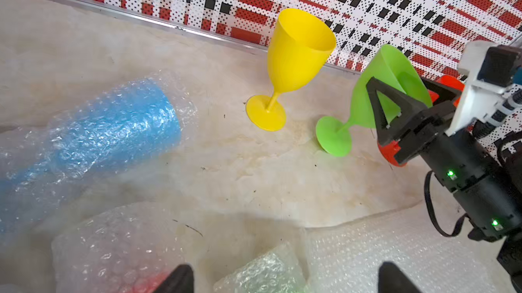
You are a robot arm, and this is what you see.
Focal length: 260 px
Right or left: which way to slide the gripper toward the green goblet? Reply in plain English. Hmm, right.
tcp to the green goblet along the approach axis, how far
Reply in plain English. Close to 10.3 inches.
